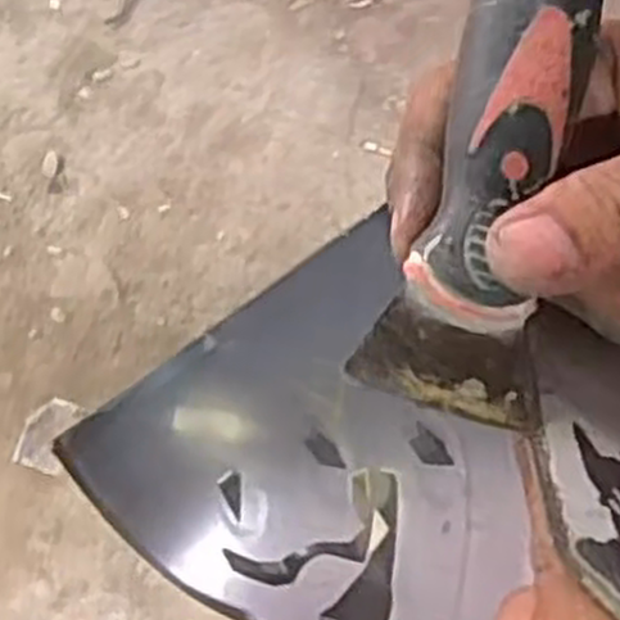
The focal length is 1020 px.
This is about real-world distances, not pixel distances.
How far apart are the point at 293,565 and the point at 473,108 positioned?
21.7 cm

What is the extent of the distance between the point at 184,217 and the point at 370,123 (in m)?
0.30

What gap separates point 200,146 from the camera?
1.46 metres

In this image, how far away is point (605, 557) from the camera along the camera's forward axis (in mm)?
229

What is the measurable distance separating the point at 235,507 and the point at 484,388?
21.0 centimetres

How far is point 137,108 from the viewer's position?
4.873 ft

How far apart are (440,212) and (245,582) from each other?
219 millimetres

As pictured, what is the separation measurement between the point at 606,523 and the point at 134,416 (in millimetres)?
252

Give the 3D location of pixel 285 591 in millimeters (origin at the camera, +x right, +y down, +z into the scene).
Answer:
(-10, 106, 401)

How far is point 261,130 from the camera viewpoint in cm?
146.9

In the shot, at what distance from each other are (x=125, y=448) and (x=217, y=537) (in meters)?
0.06

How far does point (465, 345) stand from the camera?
0.801 ft

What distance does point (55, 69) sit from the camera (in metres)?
1.48

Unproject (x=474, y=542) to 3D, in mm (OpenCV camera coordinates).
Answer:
(53, 76, 354)

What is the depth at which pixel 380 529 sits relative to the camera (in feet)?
1.25

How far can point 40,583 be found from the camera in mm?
1304

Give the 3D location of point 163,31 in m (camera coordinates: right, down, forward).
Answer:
(-0.221, -0.422, 1.501)

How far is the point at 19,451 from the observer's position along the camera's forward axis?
4.446ft
